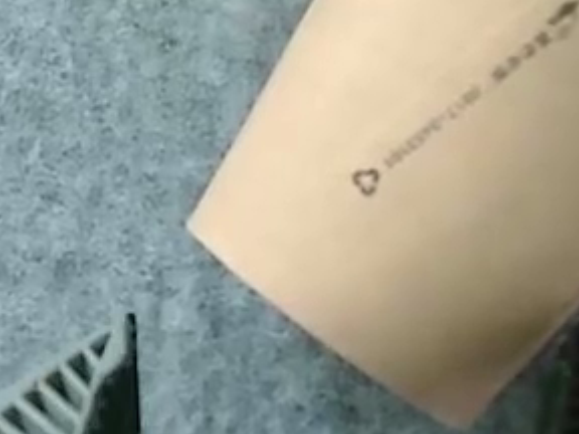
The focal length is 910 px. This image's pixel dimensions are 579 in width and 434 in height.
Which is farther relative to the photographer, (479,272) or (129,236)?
(129,236)

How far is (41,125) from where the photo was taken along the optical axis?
0.611ft

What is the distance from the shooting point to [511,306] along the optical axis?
0.12 m

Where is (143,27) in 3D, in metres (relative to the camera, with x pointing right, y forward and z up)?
(-0.030, 0.187, 0.040)

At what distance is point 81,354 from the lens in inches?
4.72

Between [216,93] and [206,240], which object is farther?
[216,93]

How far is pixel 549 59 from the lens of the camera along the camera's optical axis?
0.11 metres

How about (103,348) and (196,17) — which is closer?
(103,348)

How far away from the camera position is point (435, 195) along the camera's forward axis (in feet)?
0.38

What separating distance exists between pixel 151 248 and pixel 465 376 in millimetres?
73

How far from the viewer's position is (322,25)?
4.99 inches

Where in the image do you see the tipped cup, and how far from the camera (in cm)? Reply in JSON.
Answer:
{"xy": [535, 63], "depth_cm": 11.2}

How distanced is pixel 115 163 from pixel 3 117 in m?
0.03

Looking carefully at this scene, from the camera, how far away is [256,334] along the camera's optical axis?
168 mm

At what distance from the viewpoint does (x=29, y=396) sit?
110 millimetres

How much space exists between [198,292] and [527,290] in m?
0.07

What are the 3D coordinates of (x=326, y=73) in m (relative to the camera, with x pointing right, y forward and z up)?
(0.005, 0.122, 0.019)

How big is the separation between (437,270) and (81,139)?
93 mm
